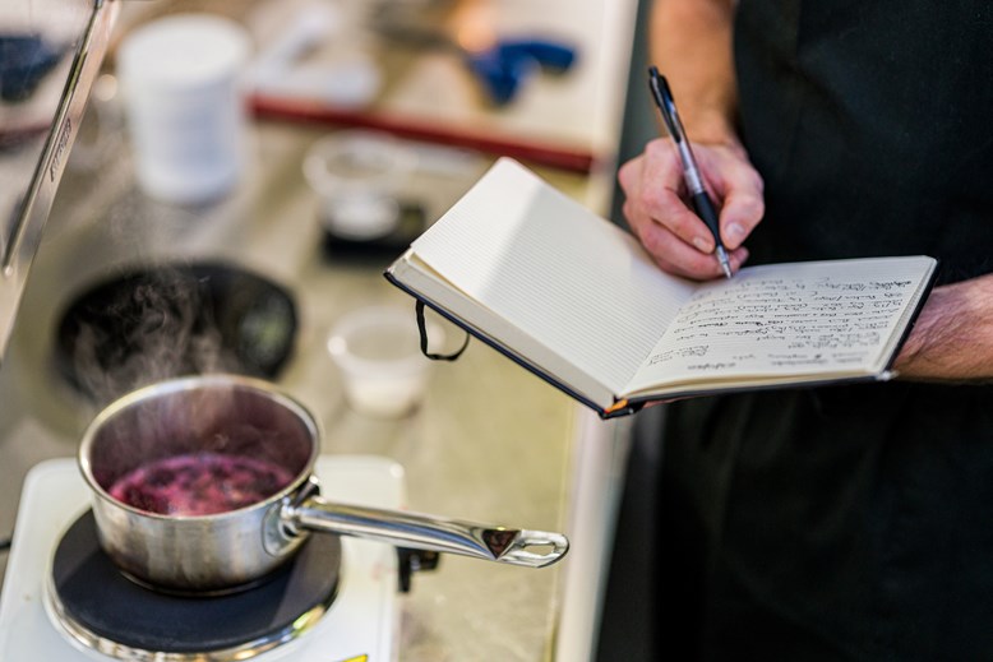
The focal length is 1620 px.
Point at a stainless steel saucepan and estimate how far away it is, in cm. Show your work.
Location: (259, 521)
Opposite edges: (79, 456), (562, 555)
Apparent size = √((562 - 79)² + (555 - 456)²) = 493 px
Real size ≈ 25.7 cm
Depth = focal length · real size / apparent size = 1620 · 25.7 / 493 = 84.5 cm
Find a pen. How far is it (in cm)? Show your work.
Location: (687, 163)
Opposite edges: (651, 66), (730, 276)
Apparent size = √((730 - 651)² + (276 - 66)²) = 224 px
Real size ≈ 12.8 cm
Depth = focal length · real size / apparent size = 1620 · 12.8 / 224 = 92.6 cm
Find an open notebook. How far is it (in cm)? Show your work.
Location: (642, 308)
Opposite edges: (393, 265), (899, 342)
Apparent size = √((899 - 393)² + (342 - 265)²) = 512 px
Real size ≈ 26.3 cm
Depth = focal length · real size / apparent size = 1620 · 26.3 / 512 = 83.2 cm
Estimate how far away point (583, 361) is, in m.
0.807
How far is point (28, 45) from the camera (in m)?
0.847
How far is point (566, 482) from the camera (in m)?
1.046
